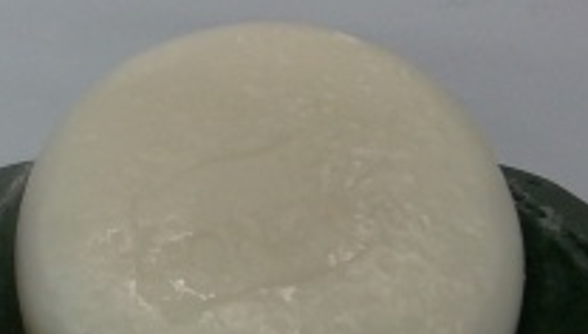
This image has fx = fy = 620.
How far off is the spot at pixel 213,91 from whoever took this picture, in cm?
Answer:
8.0 cm.
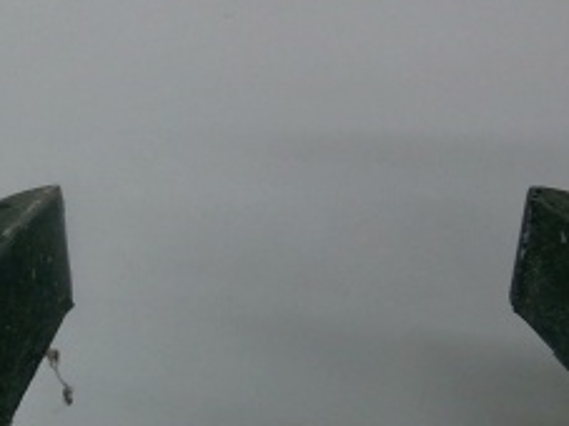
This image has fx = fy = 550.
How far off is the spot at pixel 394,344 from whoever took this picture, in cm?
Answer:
13.0 cm.
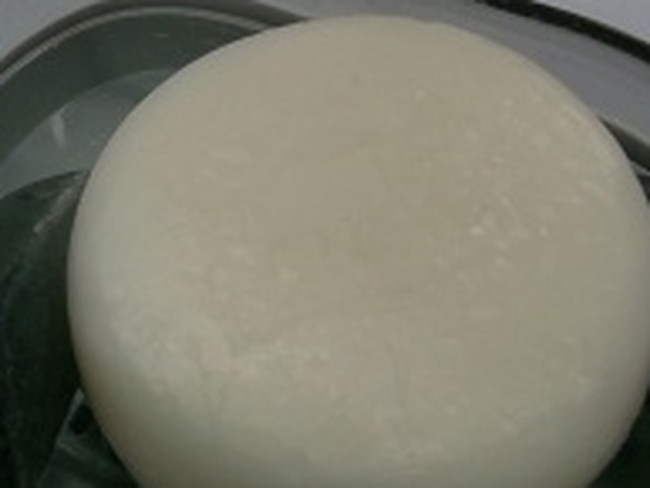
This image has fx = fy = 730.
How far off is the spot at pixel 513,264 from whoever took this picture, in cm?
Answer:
7.3 cm.
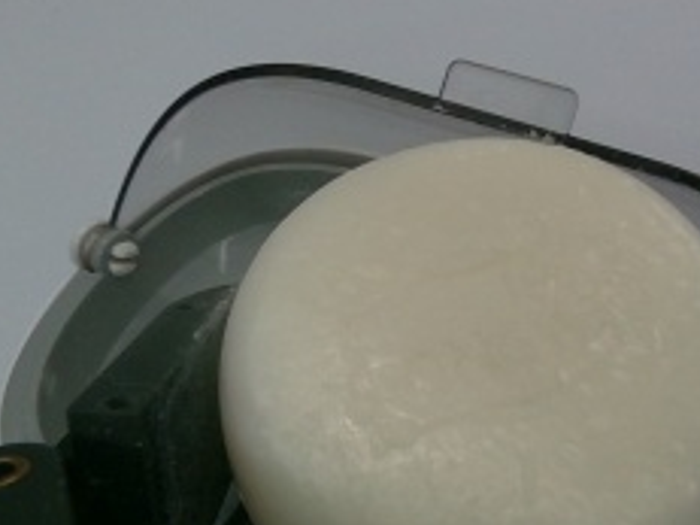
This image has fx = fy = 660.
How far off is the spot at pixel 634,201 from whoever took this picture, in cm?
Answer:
7.8 cm.
